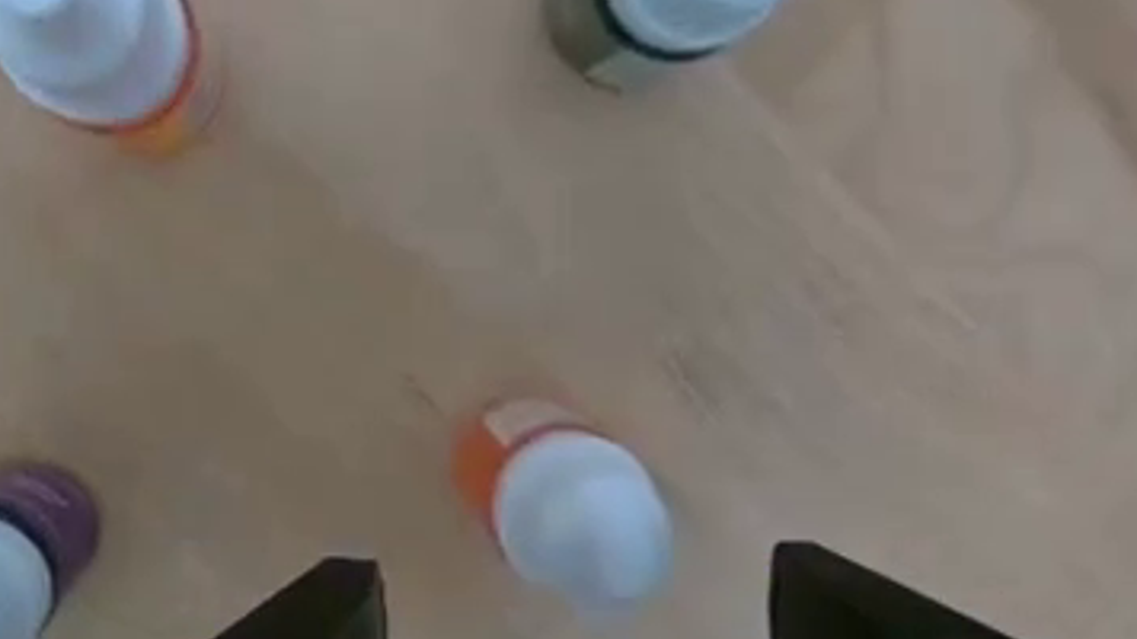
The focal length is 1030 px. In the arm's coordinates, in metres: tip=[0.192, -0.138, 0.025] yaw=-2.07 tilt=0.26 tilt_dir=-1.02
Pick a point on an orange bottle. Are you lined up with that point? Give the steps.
Orange bottle: pixel (563, 506)
Where the gripper would land: (579, 581)
Gap right in the image ≈ -0.004 m
Gap up in the image ≈ 0.011 m
Image right, in the arm's axes = (cos(yaw), sin(yaw)) = (cos(-2.07), sin(-2.07)) = (-0.479, -0.878)
Image up, in the arm's axes = (-sin(yaw), cos(yaw)) = (0.878, -0.479)
Move = gap right × image right + gap up × image up = -0.004 × (-0.479, -0.878) + 0.011 × (0.878, -0.479) = (0.012, -0.002) m
New position = tip + move = (0.192, -0.138) + (0.012, -0.002) = (0.204, -0.140) m
Distance to move = √(0.012² + (-0.002)²) = 0.012 m
Lined up (within 0.02 m)? 0.012 < 0.02, so yes
